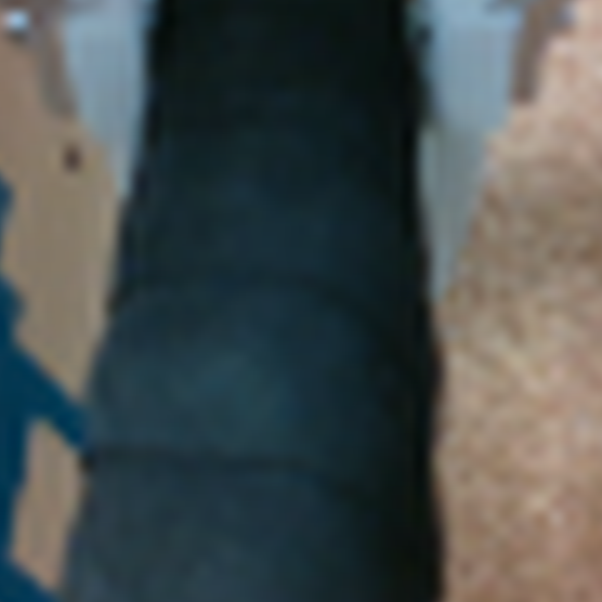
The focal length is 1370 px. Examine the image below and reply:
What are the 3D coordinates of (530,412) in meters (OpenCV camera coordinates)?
(0.047, 0.023, 0.284)

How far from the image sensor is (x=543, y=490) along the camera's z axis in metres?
0.273

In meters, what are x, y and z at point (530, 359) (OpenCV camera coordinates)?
(0.049, 0.012, 0.291)

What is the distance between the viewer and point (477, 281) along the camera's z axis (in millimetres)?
308

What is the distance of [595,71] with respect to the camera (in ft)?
1.081

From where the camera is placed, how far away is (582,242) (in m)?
0.304

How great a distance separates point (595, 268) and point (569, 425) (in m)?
0.039

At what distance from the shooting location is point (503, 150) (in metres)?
0.326

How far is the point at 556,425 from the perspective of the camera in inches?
11.03

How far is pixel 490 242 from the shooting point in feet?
1.026

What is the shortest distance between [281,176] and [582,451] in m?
0.145

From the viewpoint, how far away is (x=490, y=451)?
28.2 cm

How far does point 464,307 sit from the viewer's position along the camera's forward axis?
305 millimetres

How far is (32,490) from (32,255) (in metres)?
0.033

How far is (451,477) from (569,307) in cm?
4.6

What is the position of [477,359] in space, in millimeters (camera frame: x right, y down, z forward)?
(38, 13, 296)
